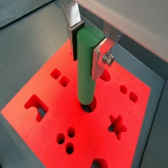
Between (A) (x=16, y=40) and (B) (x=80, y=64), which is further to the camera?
(A) (x=16, y=40)

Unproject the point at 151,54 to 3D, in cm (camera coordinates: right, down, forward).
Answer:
(21.9, -6.9, 32.1)

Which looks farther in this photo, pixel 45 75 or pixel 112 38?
pixel 45 75

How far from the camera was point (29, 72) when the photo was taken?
0.930 ft

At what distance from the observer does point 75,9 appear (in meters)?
0.123

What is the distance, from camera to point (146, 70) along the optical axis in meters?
0.336

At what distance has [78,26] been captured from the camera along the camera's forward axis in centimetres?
12.9

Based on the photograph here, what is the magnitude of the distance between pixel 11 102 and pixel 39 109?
0.062 m

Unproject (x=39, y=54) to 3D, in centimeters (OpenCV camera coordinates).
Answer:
(-13.0, -6.7, 31.3)

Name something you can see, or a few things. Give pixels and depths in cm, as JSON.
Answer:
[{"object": "peg", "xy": [87, 65], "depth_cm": 13.3}, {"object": "board", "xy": [46, 85], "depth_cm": 21.6}]

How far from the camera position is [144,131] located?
0.821ft

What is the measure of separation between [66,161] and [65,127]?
0.133ft

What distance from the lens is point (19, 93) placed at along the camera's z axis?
0.665 ft

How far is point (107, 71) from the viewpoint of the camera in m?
0.252

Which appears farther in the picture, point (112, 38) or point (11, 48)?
point (11, 48)

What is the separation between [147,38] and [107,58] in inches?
1.98

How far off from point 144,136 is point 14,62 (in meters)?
0.374

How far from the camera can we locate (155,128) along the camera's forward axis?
24.5cm
